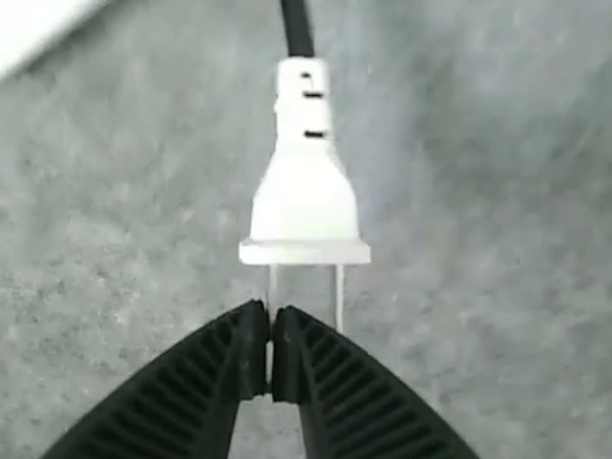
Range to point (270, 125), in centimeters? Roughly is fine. 16 centimeters
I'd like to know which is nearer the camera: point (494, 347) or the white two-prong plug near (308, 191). the white two-prong plug near (308, 191)
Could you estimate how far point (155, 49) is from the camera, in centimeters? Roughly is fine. 16 centimeters
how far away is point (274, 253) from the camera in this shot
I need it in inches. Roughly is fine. 5 inches
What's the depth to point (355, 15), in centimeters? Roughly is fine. 15 centimeters
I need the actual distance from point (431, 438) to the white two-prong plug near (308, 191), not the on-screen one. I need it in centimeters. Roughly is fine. 5 centimeters
